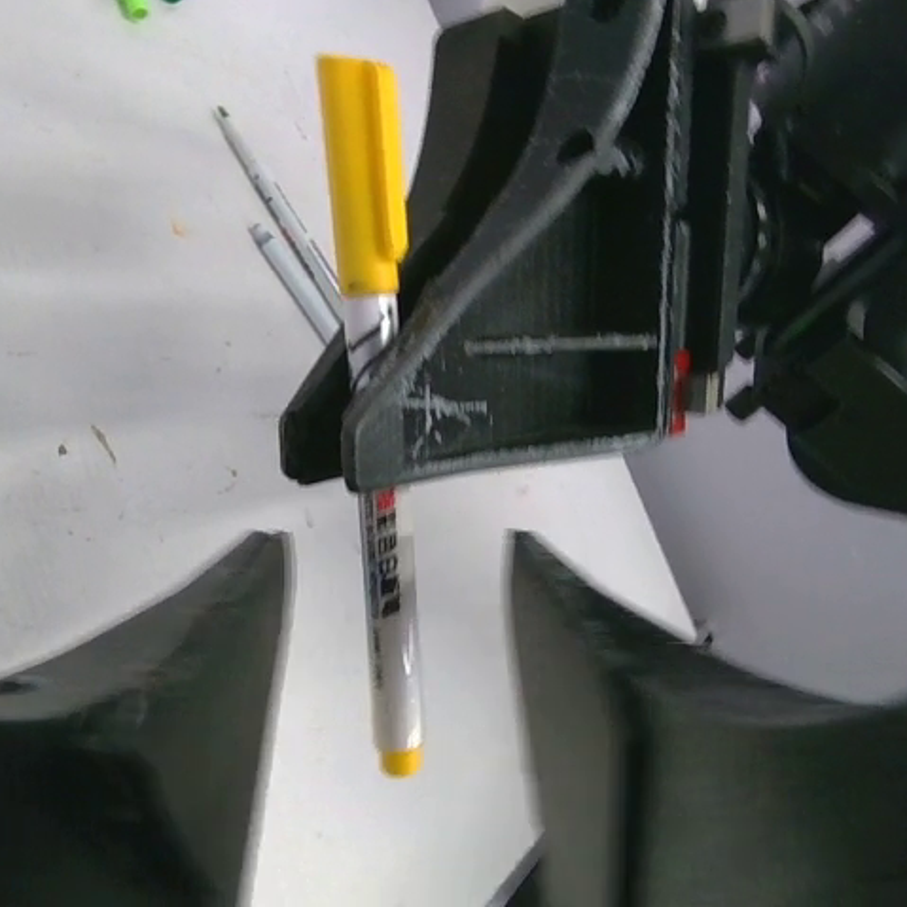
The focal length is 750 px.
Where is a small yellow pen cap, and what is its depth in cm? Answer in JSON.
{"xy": [358, 91], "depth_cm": 12.2}
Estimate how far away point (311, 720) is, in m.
0.288
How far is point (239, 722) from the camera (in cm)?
10.6
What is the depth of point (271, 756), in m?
0.269
